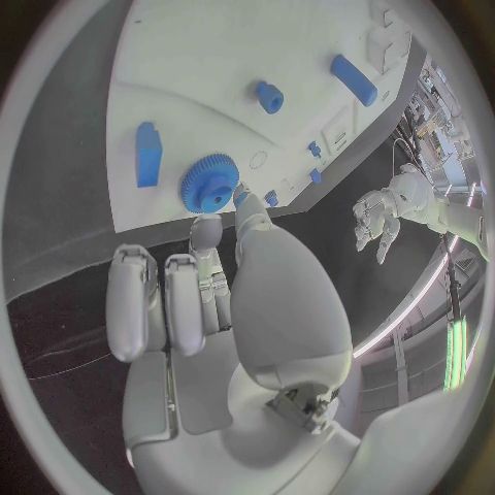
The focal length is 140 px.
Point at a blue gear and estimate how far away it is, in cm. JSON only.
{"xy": [210, 183], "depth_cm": 11.3}
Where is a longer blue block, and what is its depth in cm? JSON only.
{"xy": [149, 144], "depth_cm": 5.1}
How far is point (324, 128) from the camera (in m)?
0.147
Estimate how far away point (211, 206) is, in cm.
13.1
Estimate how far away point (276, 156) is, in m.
0.159
